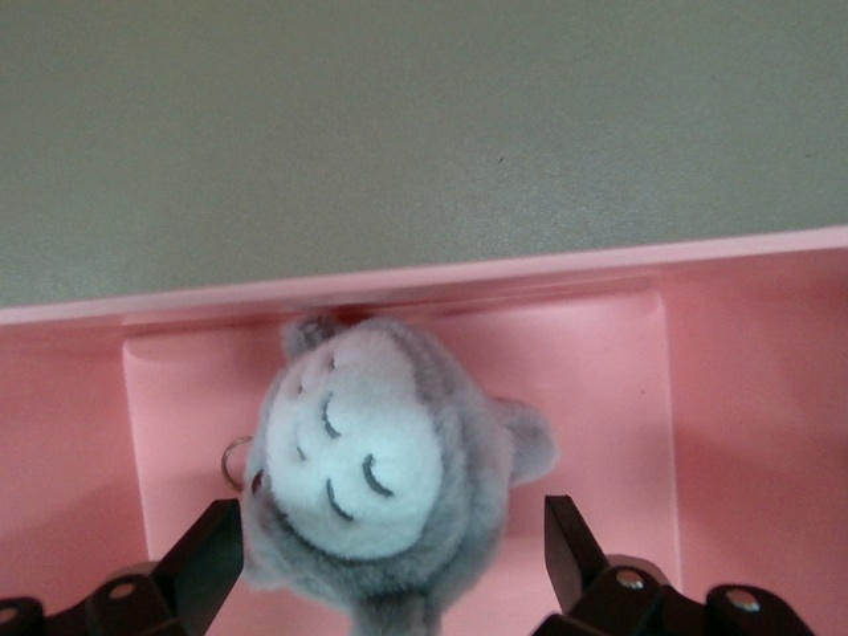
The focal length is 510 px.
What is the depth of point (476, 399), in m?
0.159
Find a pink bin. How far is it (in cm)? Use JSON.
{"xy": [684, 367], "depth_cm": 18.5}
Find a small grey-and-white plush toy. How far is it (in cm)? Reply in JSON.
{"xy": [384, 463], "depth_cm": 13.3}
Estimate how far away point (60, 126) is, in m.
0.206
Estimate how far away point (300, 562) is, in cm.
14.5
